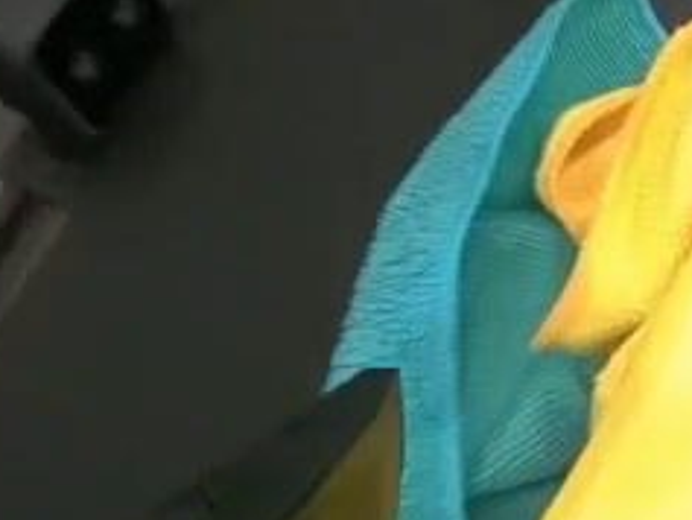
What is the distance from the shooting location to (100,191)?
277 mm

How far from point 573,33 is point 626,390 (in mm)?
109

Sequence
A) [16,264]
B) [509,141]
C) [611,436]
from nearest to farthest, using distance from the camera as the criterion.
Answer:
1. [611,436]
2. [509,141]
3. [16,264]

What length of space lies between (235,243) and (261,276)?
0.47 inches

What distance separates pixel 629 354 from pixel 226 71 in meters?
0.151

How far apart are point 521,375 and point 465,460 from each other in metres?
0.024

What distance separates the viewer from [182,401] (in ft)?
0.839

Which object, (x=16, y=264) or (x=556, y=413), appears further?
(x=16, y=264)

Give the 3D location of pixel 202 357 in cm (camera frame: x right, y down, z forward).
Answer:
(-3.6, 2.5, 25.9)

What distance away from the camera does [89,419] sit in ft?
0.847

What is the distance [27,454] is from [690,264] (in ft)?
0.563

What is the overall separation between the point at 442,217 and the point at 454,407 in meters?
0.046

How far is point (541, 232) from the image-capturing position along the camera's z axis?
23.4 cm

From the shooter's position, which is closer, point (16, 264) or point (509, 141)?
point (509, 141)

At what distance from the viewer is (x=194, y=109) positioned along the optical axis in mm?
282

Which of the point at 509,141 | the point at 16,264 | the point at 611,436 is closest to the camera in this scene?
the point at 611,436

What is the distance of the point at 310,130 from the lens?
27.5cm

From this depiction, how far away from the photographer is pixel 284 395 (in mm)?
252

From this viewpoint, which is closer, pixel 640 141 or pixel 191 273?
pixel 640 141

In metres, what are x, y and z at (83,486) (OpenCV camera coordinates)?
(-0.064, 0.056, 0.253)

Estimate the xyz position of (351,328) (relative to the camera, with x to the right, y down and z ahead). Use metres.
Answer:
(0.002, 0.017, 0.236)

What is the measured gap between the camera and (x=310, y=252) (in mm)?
263

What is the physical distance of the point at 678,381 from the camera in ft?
0.600
